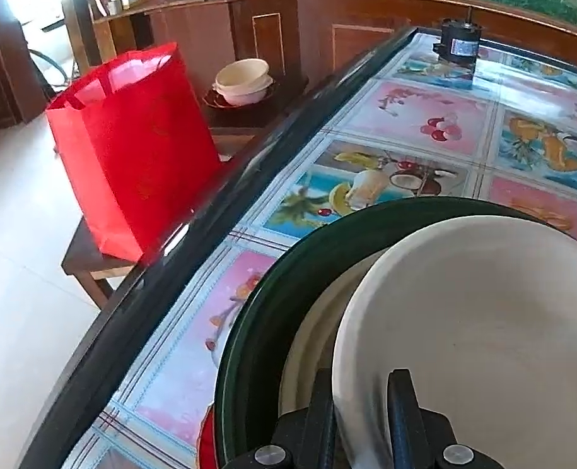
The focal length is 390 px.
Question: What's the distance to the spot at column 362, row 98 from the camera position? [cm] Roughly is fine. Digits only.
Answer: 40

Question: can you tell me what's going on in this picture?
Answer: a black gripper is up close to some stacked dishes on a table with a colourful fruit print, with a red bag and a few bowls in the background.

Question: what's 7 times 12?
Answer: 84

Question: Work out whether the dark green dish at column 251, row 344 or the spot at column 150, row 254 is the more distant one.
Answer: spot at column 150, row 254

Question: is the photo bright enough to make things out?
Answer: yes, it's well lit

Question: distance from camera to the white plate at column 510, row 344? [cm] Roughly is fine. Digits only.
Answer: 13

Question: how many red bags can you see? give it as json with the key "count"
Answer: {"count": 1}

